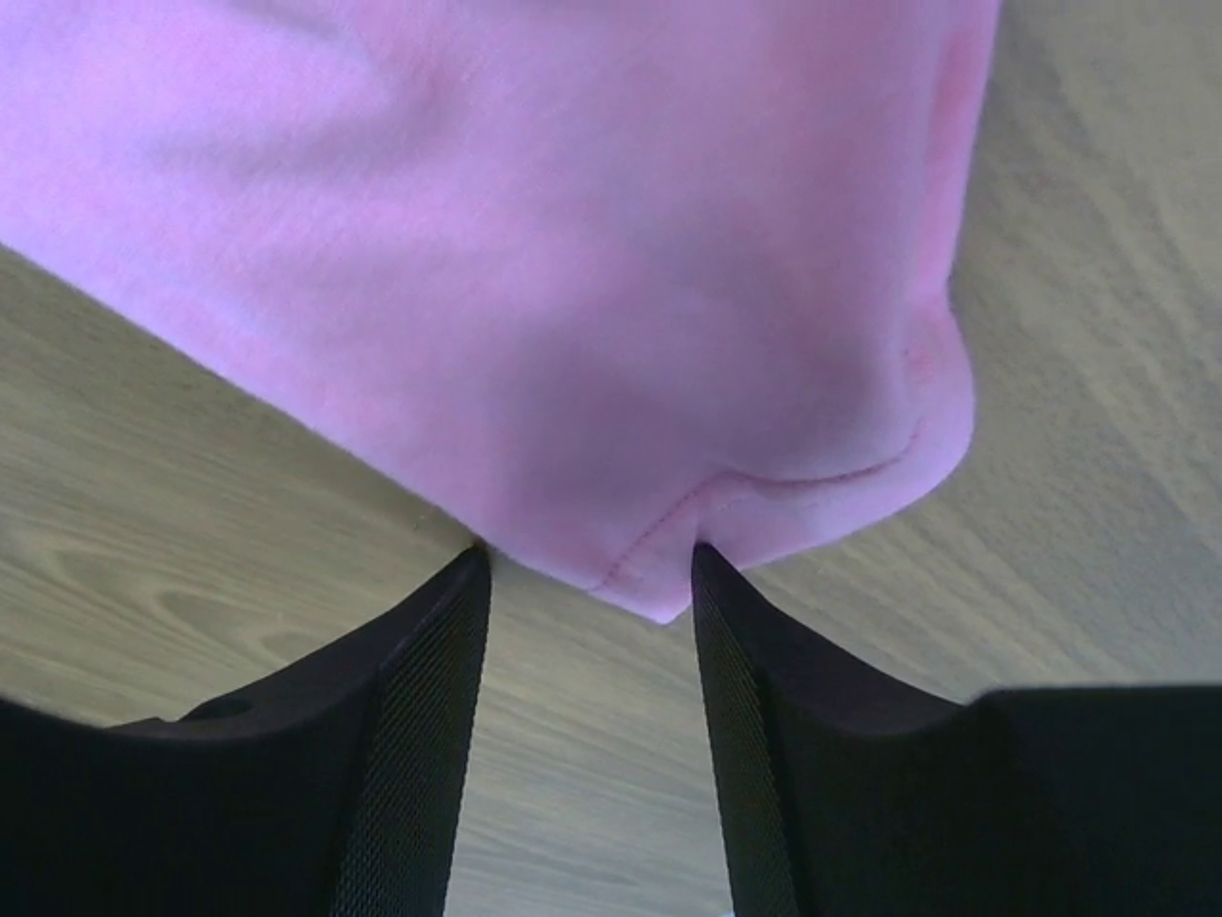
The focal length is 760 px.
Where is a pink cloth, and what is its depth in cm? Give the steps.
Location: (596, 266)
Endpoints: (117, 310), (948, 310)
Apparent size = 948 - 117 = 831 px
True size ≈ 11.9 cm
Depth = focal length * true size / apparent size = 760 * 11.9 / 831 = 10.9 cm
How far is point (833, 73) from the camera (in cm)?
8.5
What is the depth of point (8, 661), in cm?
17.2
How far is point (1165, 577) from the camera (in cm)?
16.0
